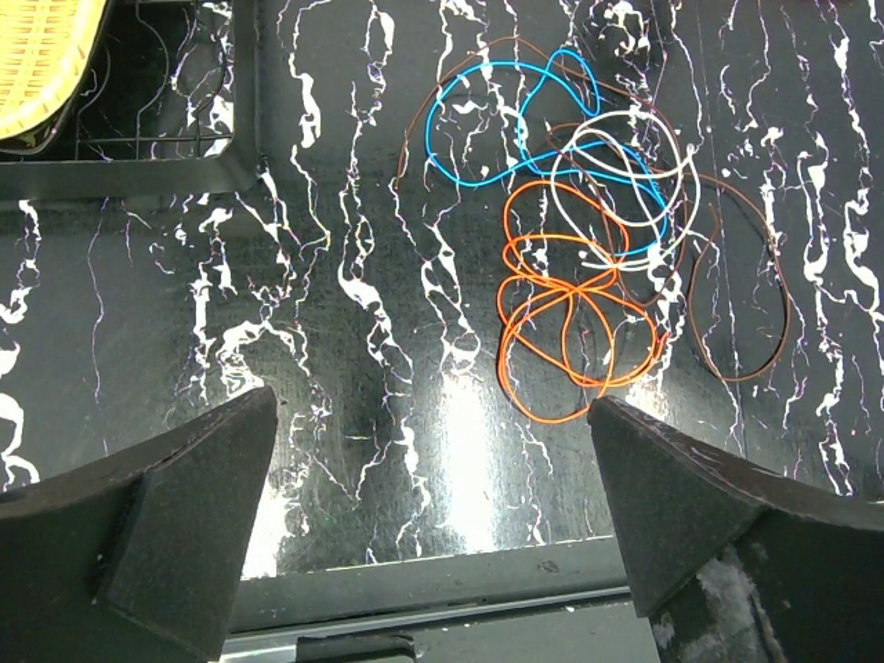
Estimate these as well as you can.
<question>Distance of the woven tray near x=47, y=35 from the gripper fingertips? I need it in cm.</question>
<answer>31.3 centimetres</answer>
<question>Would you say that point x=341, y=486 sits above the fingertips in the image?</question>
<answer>no</answer>
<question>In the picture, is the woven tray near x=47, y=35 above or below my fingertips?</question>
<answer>above</answer>
